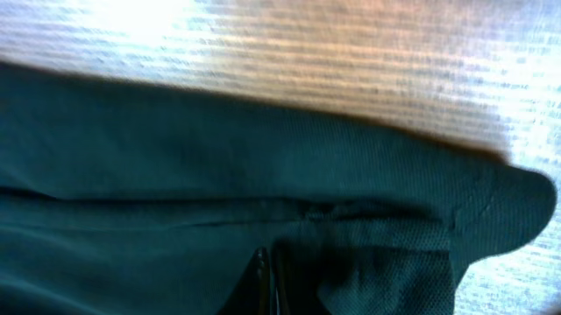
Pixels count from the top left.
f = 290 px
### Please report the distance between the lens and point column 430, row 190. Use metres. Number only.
0.080

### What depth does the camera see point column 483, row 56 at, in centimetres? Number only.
7.7

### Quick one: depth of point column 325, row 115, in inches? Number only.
3.6

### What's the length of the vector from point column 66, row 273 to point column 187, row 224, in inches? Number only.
3.1

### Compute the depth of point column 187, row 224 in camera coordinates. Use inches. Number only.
4.3

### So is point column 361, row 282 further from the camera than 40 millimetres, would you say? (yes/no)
yes

